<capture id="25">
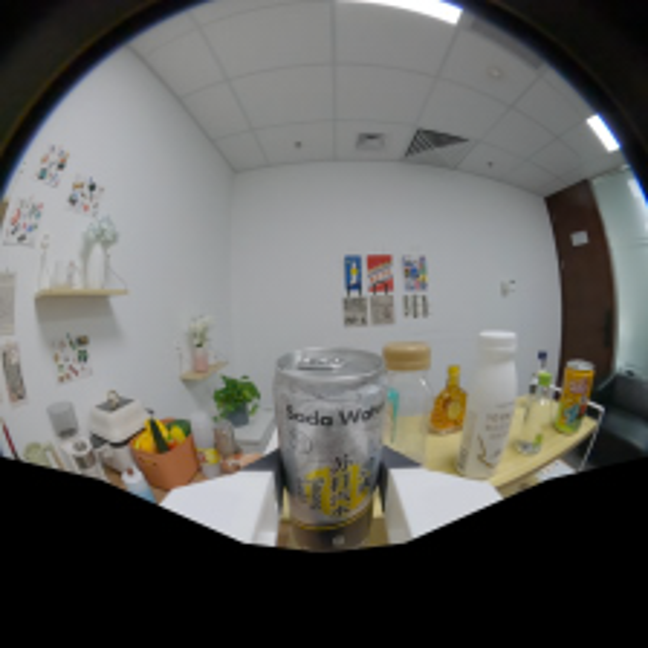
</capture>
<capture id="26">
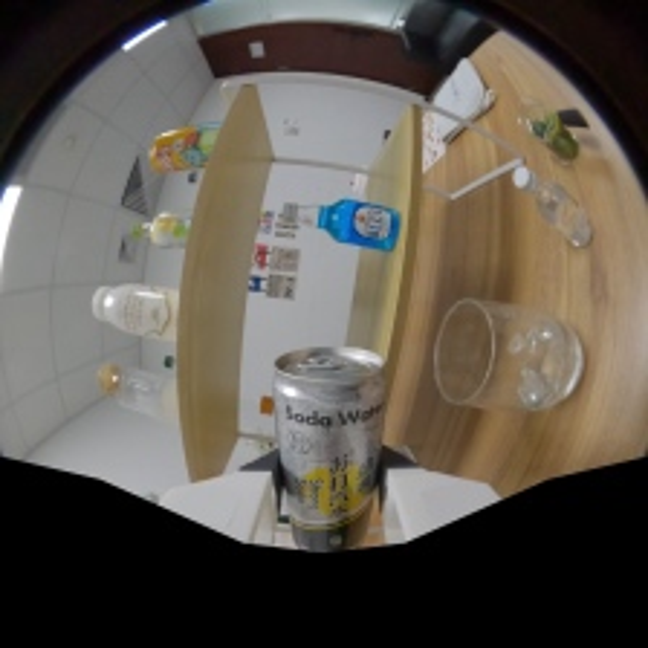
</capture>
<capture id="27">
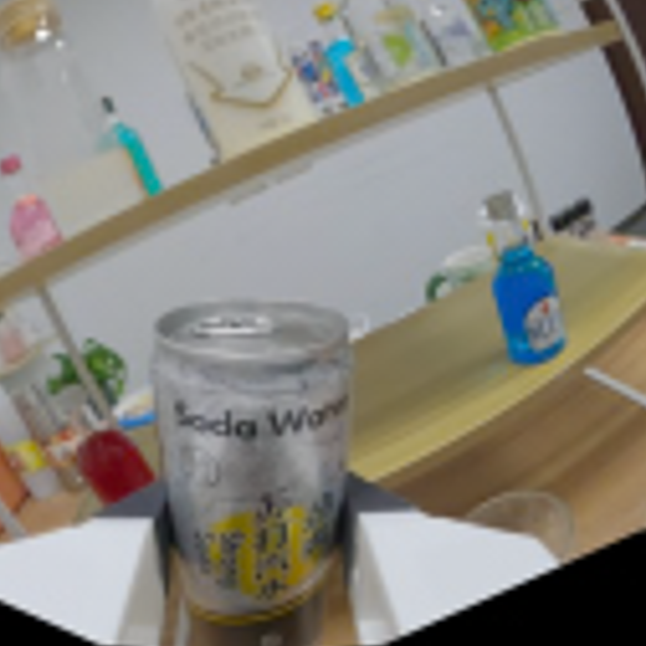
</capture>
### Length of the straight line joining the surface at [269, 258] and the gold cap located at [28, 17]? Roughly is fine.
186 centimetres

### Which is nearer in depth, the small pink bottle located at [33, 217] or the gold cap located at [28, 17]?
the gold cap

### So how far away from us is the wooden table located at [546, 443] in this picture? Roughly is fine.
39 centimetres

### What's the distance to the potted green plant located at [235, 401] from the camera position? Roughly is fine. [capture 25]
130 centimetres

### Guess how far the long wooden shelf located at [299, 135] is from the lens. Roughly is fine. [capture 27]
17 centimetres

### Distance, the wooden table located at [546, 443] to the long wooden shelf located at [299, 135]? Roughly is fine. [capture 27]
37 centimetres

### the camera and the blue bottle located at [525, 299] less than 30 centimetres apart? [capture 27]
yes

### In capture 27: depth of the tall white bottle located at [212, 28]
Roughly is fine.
17 centimetres

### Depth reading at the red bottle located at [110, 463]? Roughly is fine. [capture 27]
22 centimetres

